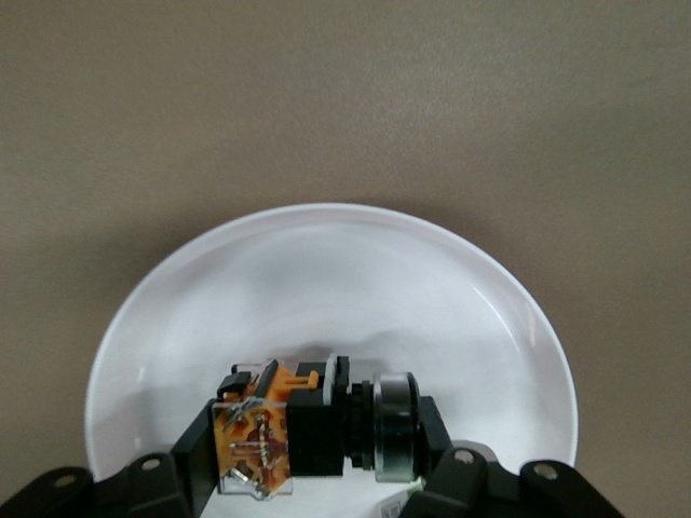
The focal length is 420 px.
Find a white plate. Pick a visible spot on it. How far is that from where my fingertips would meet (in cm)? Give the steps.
Where the fingertips would meet: pixel (320, 412), depth ≈ 16.4 cm
White plate: pixel (378, 286), depth ≈ 15.7 cm
Ahead = object depth − fingertip depth = 15.7 − 16.4 = -0.7 cm
Right of the fingertips ≈ 2.2 cm
Down from the fingertips ≈ -5.0 cm
Distance = √(ahead² + right² + down²) = √((-0.7)² + 2.2² + (-5.0)²) = 5.5 cm
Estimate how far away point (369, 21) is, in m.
0.144
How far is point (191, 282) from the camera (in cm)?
15.4
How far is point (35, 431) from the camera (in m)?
0.176
